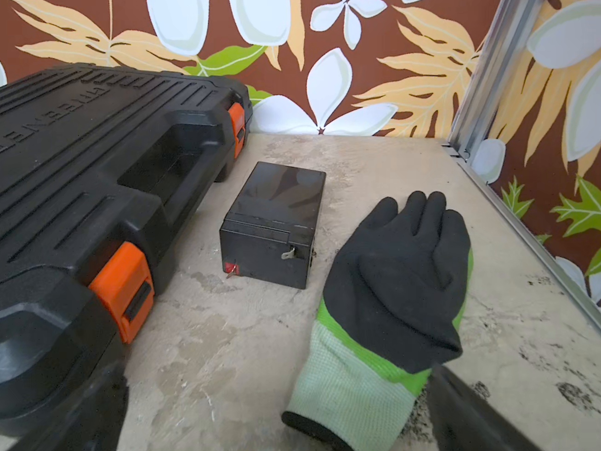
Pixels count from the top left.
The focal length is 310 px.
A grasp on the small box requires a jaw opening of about 6.8 centimeters.
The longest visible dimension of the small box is 10.4 centimeters.
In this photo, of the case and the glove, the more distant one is the glove.
